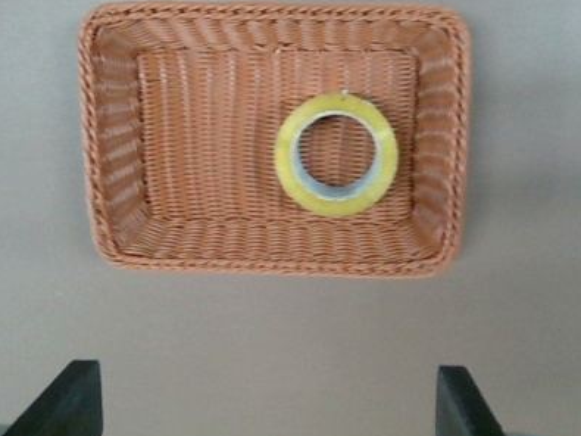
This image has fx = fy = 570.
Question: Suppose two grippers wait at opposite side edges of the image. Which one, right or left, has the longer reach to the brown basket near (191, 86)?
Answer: right

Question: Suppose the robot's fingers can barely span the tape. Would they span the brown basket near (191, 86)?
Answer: no

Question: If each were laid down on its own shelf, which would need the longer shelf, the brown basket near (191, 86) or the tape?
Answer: the brown basket

